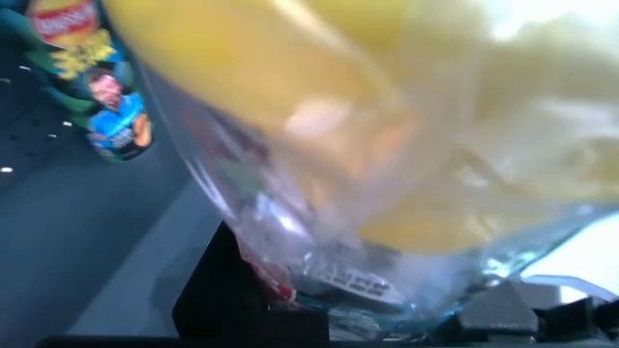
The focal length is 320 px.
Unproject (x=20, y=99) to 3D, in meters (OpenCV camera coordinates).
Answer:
(-0.272, -0.077, 0.306)

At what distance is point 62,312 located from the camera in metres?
0.25

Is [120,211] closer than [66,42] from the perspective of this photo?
No

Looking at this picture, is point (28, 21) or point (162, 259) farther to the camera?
point (162, 259)

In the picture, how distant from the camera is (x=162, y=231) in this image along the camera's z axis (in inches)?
11.87

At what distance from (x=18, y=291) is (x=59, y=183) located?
0.11 m

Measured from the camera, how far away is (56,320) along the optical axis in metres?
0.25

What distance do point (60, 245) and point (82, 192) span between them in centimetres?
5.6

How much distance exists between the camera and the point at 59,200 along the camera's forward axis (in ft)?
1.01

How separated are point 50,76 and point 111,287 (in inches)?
6.95

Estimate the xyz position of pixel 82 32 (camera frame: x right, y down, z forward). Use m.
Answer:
(-0.171, -0.113, 0.245)

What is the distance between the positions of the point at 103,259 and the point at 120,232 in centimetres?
2.7

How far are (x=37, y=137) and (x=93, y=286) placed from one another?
18.0 cm

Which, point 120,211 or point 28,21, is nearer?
point 28,21

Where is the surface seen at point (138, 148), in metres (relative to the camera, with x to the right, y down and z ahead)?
(-0.180, -0.034, 0.345)

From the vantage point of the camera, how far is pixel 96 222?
0.30 m

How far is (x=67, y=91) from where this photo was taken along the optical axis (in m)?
0.26

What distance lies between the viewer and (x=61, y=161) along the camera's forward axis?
0.34 m

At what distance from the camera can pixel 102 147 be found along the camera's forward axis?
0.32 meters

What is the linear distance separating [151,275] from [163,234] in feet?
0.13

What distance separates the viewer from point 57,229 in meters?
0.29
